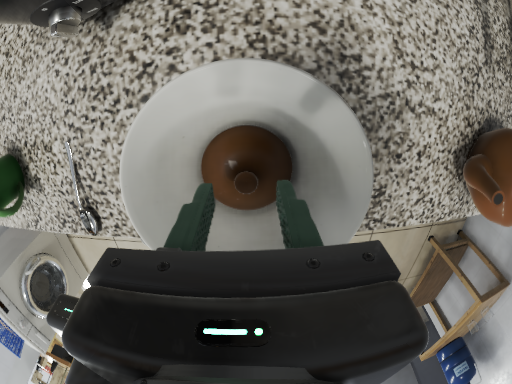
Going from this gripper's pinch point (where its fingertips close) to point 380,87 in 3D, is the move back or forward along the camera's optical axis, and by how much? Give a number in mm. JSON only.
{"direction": "forward", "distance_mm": 28}

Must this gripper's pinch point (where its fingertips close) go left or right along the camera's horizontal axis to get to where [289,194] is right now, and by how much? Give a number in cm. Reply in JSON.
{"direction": "right", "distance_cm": 2.9}

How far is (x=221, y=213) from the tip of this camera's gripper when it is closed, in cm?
6.7

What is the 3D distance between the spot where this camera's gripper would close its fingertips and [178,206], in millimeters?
71

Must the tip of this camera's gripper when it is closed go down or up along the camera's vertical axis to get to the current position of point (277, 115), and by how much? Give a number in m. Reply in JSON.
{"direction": "up", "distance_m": 0.061}

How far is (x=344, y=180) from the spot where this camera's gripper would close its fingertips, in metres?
0.079

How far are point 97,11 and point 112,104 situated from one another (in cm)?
10.5

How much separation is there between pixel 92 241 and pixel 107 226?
143.7 centimetres

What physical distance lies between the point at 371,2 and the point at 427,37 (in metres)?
0.081

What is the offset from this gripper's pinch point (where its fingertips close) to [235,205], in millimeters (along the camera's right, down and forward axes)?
(-12, 12, 56)

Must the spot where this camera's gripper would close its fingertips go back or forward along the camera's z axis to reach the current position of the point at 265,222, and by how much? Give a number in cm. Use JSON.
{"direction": "forward", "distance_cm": 5.9}

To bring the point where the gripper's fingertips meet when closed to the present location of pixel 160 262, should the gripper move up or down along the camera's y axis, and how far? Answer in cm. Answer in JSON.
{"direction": "down", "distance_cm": 2.4}

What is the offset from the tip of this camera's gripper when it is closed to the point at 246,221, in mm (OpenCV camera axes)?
(-2, 29, 61)

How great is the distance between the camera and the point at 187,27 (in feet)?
0.537

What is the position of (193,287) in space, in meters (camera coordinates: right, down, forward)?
(-0.019, 0.029, 0.062)

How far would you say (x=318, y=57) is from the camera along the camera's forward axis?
18.1cm

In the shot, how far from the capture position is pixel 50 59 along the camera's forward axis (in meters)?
0.155

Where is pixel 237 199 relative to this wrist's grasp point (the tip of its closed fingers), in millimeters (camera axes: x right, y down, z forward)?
(-10, 6, 47)

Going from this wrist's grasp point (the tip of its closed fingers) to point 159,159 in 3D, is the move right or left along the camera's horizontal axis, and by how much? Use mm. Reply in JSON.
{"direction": "left", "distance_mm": 69}

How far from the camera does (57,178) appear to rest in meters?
0.229
